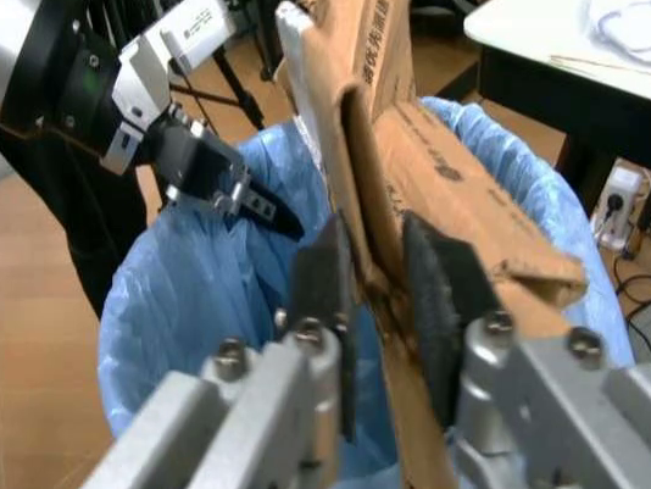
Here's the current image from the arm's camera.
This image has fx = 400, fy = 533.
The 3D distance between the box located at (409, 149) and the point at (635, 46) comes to 20.5 centimetres.
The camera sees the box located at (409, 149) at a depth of 17.9 centimetres.
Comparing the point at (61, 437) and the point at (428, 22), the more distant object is the point at (428, 22).
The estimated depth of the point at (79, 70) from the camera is 23.5 centimetres.
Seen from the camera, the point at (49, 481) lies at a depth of 101.5 centimetres.
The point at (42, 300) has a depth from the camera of 138.4 centimetres.
